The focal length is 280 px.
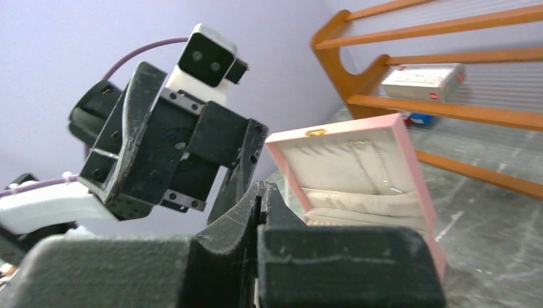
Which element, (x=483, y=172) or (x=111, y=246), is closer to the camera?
(x=111, y=246)

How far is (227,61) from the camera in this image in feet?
0.804

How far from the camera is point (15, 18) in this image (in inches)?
22.49

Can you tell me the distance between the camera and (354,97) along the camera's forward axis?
584 mm

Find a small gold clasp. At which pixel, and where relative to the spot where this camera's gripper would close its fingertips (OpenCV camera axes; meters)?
[314, 132], offset (0.060, -0.047, 0.249)

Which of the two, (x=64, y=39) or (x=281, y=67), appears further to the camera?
(x=281, y=67)

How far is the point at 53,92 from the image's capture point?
62.0cm

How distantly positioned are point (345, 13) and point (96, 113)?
0.480m

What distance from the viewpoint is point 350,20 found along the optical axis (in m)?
0.533

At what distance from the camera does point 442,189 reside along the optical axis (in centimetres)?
49.6

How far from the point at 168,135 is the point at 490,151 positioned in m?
0.542

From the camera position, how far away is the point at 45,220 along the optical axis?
372 millimetres

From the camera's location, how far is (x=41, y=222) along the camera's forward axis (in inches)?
14.82

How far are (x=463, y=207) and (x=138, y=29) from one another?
2.490 feet

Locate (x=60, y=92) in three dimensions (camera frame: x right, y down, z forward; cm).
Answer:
(-49.1, -13.6, 62.5)

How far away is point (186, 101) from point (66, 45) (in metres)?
0.574

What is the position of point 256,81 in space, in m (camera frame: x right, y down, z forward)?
(-0.057, -0.200, 0.788)

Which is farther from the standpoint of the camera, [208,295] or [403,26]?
[403,26]
